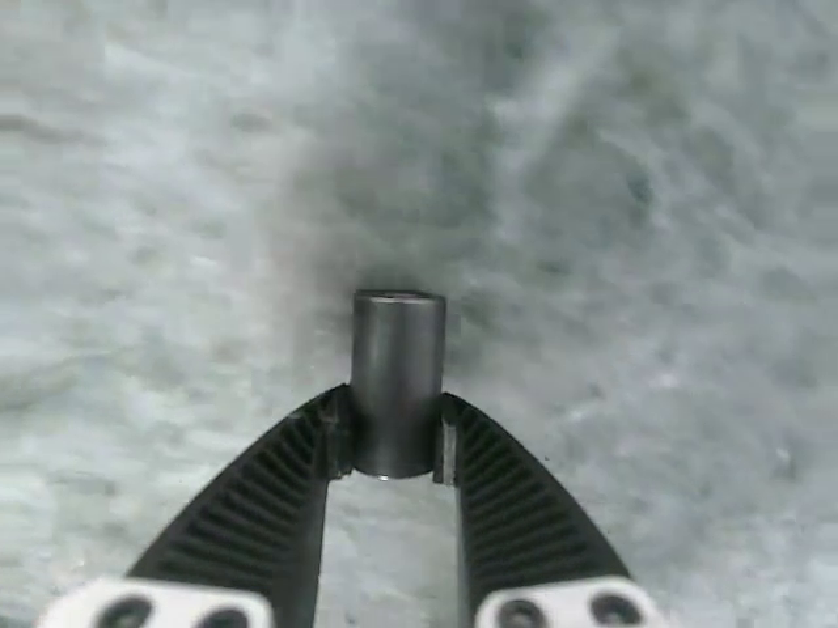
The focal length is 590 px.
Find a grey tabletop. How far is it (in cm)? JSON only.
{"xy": [157, 198], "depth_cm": 12.2}
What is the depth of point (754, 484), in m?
0.147
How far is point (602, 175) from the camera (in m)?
0.117
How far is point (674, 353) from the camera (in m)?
0.133
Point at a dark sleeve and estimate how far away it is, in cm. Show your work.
Position in the image: (397, 360)
Edges: (392, 478), (400, 291)
Span in the image = √((400 - 392)² + (478 - 291)²) = 187 px
Actual span ≈ 3.6 cm
Depth = focal length × actual span / span in the image = 590 × 3.6 / 187 = 11.4 cm
